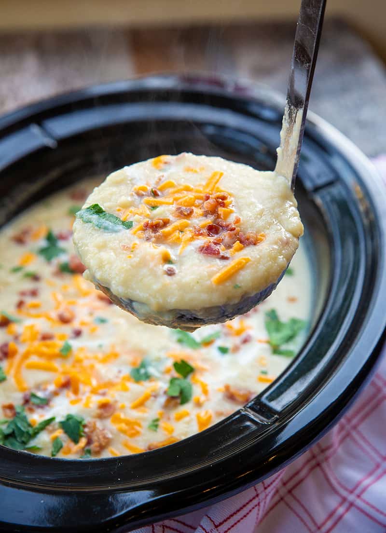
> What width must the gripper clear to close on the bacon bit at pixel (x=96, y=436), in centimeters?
Close to 1.1 cm.
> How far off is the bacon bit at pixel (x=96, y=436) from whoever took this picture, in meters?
That's 0.395 m.
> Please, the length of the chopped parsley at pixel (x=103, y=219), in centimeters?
About 2.2 cm, I think.
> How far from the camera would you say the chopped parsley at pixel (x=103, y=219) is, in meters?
Approximately 0.357 m.
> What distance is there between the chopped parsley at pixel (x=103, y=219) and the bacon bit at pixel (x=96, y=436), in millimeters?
It comes to 101 mm.
